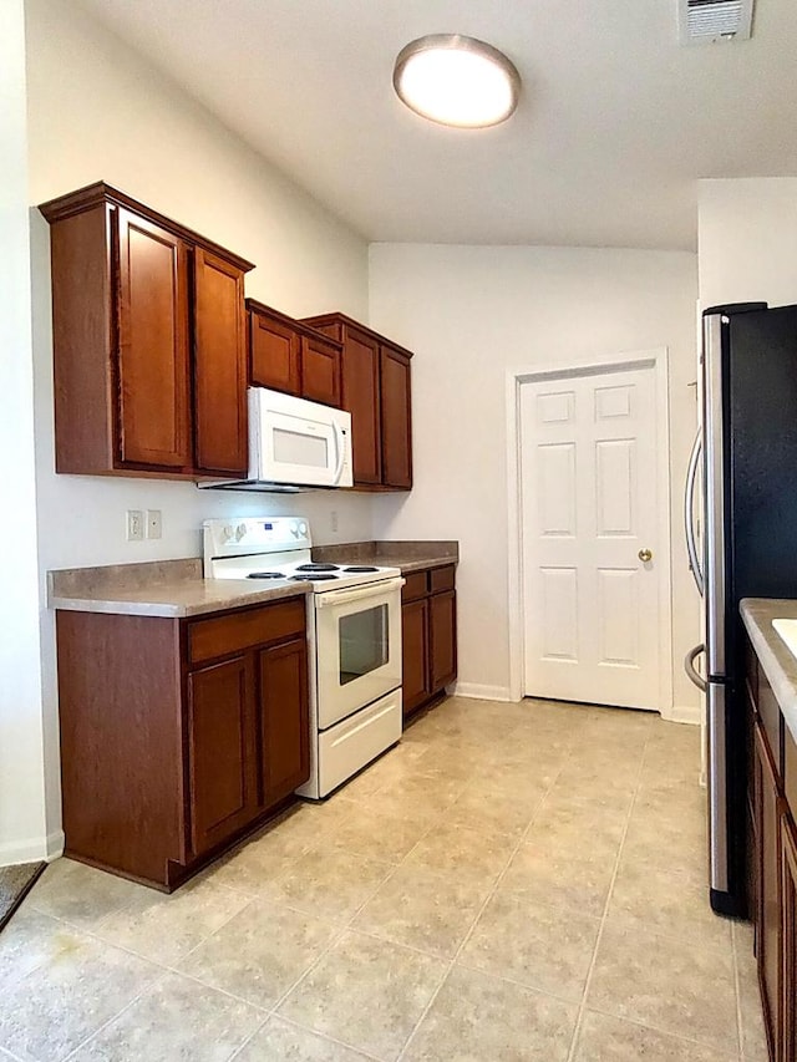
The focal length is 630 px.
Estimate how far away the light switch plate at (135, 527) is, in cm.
243.6
